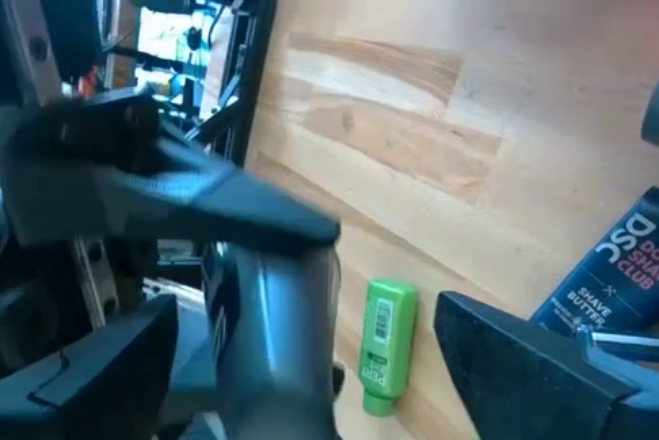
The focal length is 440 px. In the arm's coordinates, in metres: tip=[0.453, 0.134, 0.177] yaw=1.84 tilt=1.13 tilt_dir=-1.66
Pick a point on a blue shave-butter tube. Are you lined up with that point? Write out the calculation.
Blue shave-butter tube: at (609, 296)
Where the gripper would land if lowered vertically: (318, 318)
Error right in the picture ≈ -0.017 m (measured in the arm's xy plane; from this camera angle, the point appears right of the landing spot)
Error up in the picture ≈ -0.009 m (measured in the arm's xy plane; from this camera angle, the point appears above the landing spot)
Picture right, in the arm's axes = (cos(yaw), sin(yaw)) = (cos(1.84), sin(1.84)) = (-0.266, 0.964)
Picture up, in the arm's axes = (-sin(yaw), cos(yaw)) = (-0.964, -0.266)
Move = error right × picture right + error up × picture up = -0.017 × (-0.266, 0.964) + (-0.009) × (-0.964, -0.266) = (0.013, -0.014) m
Target = tip + move = (0.453, 0.134) + (0.013, -0.014) = (0.466, 0.120) m
Distance to move = √(0.013² + (-0.014)²) = 0.019 m
Lined up (within 0.02 m)? 0.019 < 0.02, so yes
